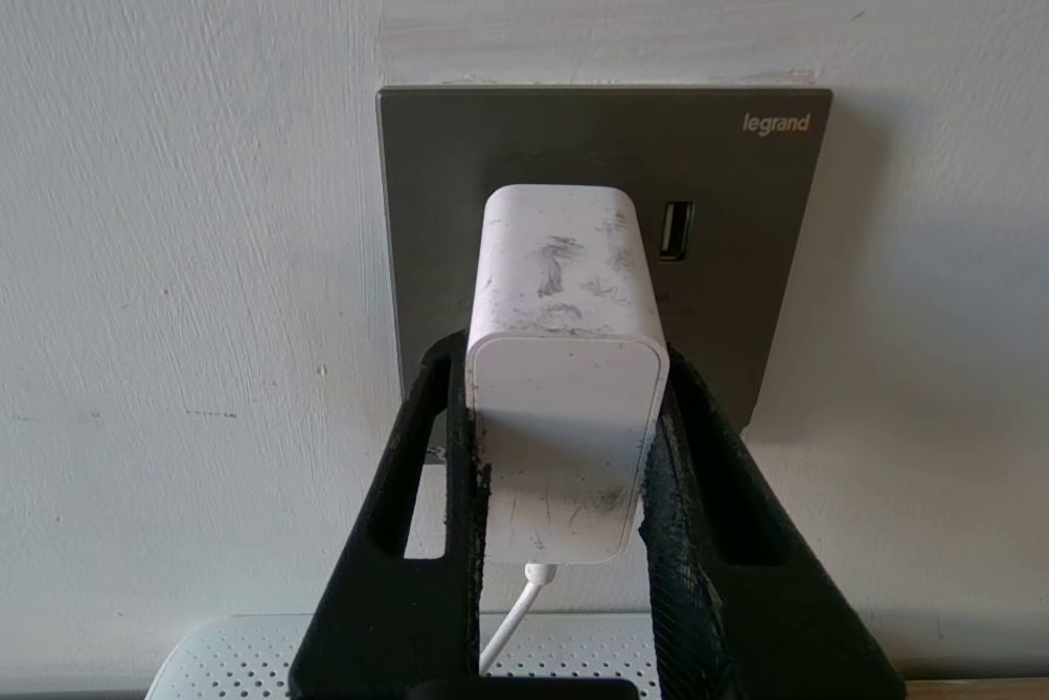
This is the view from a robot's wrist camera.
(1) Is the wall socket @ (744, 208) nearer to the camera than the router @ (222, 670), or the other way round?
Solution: The wall socket.
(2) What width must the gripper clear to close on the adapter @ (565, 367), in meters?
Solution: Approximately 0.030 meters.
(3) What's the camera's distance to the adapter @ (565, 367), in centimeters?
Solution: Approximately 10.1 centimeters.
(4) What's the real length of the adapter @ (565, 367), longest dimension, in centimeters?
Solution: Approximately 7.1 centimeters.
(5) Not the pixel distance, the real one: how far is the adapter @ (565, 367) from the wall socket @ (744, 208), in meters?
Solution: Approximately 0.070 meters.
